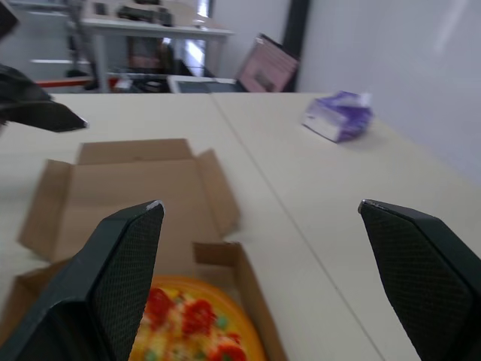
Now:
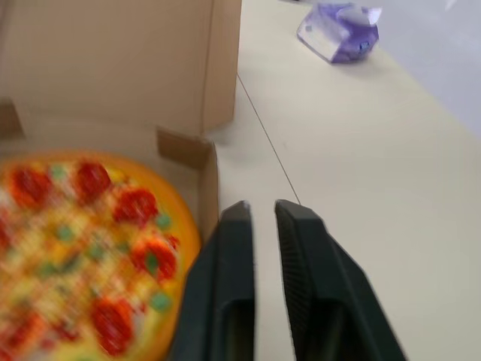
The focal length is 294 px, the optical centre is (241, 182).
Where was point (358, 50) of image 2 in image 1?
[357, 129]
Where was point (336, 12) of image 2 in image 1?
[331, 102]
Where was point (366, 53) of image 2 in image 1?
[365, 128]
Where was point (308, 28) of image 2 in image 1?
[311, 117]
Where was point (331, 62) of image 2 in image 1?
[336, 141]
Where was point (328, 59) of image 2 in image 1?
[332, 139]
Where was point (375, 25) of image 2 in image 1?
[367, 106]
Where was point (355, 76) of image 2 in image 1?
[359, 149]
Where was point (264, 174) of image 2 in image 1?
[295, 253]
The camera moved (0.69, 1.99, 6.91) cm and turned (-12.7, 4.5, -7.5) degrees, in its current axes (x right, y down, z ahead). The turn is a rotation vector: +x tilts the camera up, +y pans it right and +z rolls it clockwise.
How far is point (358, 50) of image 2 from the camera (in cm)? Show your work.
In image 1: (357, 129)
Lens distortion: small
Corrected for the turn = (357, 129) rotated by (12.7, -4.5, 7.5) degrees = (348, 76)
Parallax in y = 76 − 50 = 26 px
Pixels from centre = 76 − 182 = -106 px
Depth = (focal length × move down − pixels from centre × move ahead) / parallax = (294 × 1.99 − (-106) × 6.91) / 26 = (585.06 − (-732.46)) / 26 = 1317.52 / 26 = 50.7 cm
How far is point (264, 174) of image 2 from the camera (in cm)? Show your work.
In image 1: (295, 253)
Lens distortion: small
Corrected for the turn = (295, 253) rotated by (12.7, -4.5, 7.5) degrees = (265, 191)
Parallax in y = 191 − 174 = 17 px
Pixels from centre = 191 − 182 = 9 px
Depth = (focal length × move down − pixels from centre × move ahead) / parallax = (294 × 1.99 − 9 × 6.91) / 17 = (585.06 − 62.19) / 17 = 522.87 / 17 = 30.8 cm
